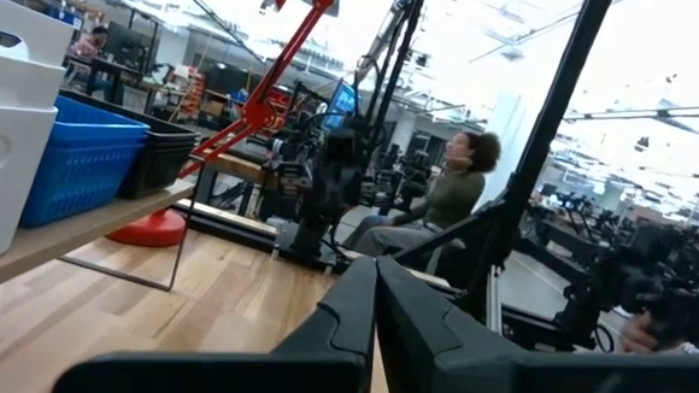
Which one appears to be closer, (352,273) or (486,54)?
(352,273)

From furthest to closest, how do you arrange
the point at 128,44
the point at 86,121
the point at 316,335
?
the point at 128,44 → the point at 86,121 → the point at 316,335

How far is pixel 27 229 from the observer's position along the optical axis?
0.24 m

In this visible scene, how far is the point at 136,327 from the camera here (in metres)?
0.42

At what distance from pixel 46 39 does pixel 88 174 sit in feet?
0.34

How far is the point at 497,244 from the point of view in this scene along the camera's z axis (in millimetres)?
788

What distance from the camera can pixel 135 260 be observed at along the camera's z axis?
0.56 metres

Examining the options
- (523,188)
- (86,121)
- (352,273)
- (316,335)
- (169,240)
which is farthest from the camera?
(523,188)

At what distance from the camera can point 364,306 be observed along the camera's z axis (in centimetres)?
7.3

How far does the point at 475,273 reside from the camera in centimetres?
80.5

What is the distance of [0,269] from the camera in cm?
20.1

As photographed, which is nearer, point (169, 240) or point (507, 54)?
point (169, 240)

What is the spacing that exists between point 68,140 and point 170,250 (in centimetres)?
43.2

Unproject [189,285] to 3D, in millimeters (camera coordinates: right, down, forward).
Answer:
(-228, 127, 549)

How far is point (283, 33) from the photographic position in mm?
4680

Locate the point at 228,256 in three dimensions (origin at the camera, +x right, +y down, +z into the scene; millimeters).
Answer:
(-218, 108, 696)

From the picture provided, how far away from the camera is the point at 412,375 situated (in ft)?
0.23

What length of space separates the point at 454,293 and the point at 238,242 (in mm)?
469

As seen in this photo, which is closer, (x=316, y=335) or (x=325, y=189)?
(x=316, y=335)

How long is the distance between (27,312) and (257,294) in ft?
0.92

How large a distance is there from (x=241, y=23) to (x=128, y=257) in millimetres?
4712

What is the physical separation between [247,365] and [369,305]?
0.04 meters

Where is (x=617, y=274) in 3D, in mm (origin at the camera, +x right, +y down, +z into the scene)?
(533, 155, 771)
